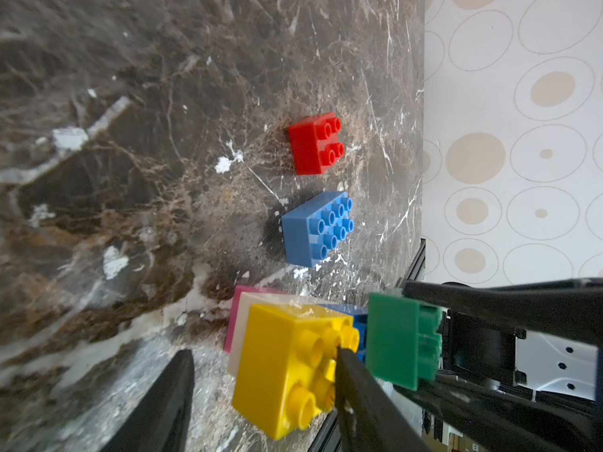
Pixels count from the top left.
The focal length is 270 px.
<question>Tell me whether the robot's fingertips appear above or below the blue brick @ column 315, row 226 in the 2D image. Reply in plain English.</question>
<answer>The robot's fingertips appear below the blue brick @ column 315, row 226 in the 2D image.</answer>
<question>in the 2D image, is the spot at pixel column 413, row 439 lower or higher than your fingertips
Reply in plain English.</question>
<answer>The spot at pixel column 413, row 439 is lower in the 2D image.</answer>
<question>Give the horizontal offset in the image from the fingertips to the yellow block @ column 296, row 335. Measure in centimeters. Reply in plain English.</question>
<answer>For the fingers to line up with the yellow block @ column 296, row 335, the hand should shift 1.1 centimeters to the right.</answer>
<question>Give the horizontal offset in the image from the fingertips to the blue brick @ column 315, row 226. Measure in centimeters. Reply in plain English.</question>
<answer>For the fingers to line up with the blue brick @ column 315, row 226, the hand should shift 3.2 centimeters to the right.</answer>
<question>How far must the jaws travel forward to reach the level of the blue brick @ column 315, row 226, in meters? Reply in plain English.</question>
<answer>The forward distance from the fingertips along the gripper's axis to the blue brick @ column 315, row 226 is 0.079 meters.</answer>
